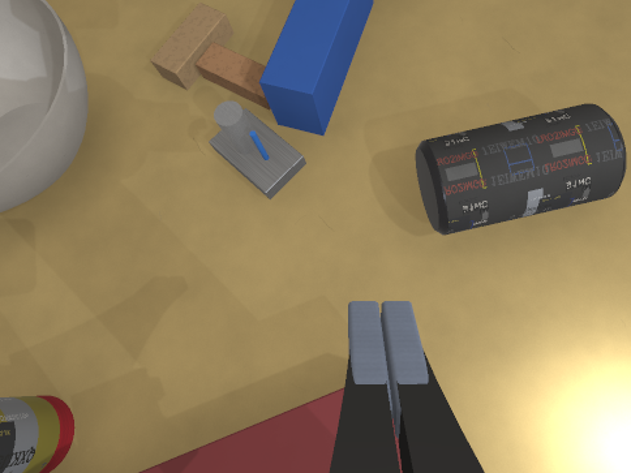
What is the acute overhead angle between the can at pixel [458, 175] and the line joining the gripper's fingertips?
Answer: about 12 degrees
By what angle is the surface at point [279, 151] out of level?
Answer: about 0 degrees
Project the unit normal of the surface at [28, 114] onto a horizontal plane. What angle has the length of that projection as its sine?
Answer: about 0 degrees
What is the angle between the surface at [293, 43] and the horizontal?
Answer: about 0 degrees
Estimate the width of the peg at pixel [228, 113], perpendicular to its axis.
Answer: about 0.020 meters
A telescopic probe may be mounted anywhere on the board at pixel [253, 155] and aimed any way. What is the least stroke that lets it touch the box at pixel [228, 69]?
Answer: about 0.012 meters
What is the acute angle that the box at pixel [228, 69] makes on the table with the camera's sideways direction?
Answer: about 32 degrees
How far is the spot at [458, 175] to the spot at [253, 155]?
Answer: about 0.160 meters
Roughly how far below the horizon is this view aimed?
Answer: about 71 degrees
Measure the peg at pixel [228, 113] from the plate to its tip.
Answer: about 0.043 meters
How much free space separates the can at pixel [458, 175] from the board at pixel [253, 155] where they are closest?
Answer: about 0.085 meters
